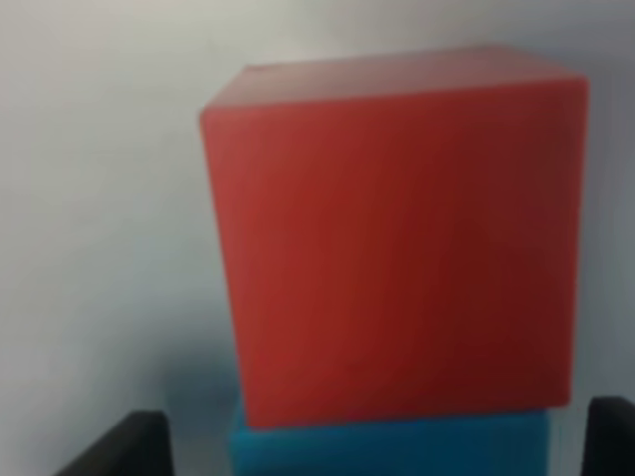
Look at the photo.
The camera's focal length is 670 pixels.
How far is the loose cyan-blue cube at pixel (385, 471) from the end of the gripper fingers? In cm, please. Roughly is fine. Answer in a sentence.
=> Distance is 3 centimetres.
